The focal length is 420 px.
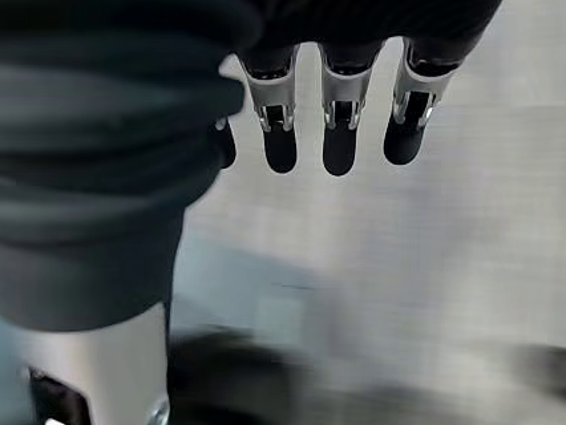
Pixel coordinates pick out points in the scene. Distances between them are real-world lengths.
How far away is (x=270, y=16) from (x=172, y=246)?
0.132 ft

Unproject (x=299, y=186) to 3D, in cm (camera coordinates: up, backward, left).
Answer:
(3.7, -62.1, -2.5)

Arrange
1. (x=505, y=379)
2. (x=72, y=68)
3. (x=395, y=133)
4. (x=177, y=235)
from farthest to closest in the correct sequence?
1. (x=505, y=379)
2. (x=395, y=133)
3. (x=177, y=235)
4. (x=72, y=68)

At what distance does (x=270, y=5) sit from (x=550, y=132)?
558 millimetres

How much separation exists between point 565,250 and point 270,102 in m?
0.469

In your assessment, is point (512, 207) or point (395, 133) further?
point (512, 207)

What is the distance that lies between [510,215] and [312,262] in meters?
0.258

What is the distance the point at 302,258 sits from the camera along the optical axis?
23.54 inches

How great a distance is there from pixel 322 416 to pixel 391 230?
0.895ft

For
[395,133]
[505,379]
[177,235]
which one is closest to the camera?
[177,235]

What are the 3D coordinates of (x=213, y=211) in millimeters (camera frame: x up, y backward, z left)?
(0, -668, 110)

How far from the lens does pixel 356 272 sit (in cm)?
56.5

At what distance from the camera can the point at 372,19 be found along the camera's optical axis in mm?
87

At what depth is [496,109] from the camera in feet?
1.787

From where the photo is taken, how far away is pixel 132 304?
6.5cm

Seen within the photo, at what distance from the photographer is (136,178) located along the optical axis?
0.055 metres

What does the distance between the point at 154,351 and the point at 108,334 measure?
0.45 inches

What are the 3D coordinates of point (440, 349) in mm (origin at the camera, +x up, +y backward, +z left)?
(-174, -509, -201)

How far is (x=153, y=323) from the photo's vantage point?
0.071 m

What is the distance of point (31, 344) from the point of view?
0.065 meters

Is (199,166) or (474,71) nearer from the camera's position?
(199,166)

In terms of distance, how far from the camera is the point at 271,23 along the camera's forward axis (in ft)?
0.262

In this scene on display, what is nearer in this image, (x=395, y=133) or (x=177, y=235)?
(x=177, y=235)
